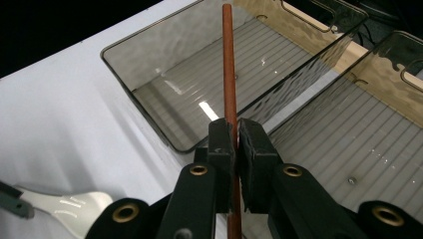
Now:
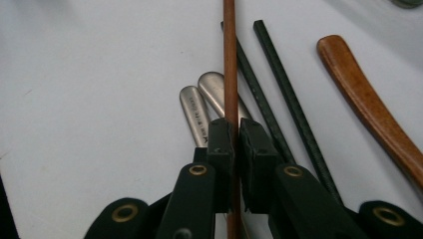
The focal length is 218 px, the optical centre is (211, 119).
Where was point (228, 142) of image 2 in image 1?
on the gripper
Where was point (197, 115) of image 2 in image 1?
out of view
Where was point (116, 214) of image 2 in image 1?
on the gripper
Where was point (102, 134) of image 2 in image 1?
out of view
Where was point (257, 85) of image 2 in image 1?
out of view
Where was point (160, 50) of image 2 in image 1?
out of view
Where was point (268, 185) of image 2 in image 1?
on the gripper
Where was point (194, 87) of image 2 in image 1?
out of view
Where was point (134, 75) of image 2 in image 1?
out of view
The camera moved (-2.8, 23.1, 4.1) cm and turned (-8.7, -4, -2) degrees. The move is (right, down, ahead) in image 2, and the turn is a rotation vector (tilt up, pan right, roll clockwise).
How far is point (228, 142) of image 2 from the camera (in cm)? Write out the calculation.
Same point in image 1: it moves with the camera, so can't triangulate
Depth by eye ≈ 7.8 cm
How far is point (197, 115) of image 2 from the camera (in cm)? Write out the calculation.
Same point in image 1: out of view, so can't triangulate
Depth by eye ≈ 12.3 cm
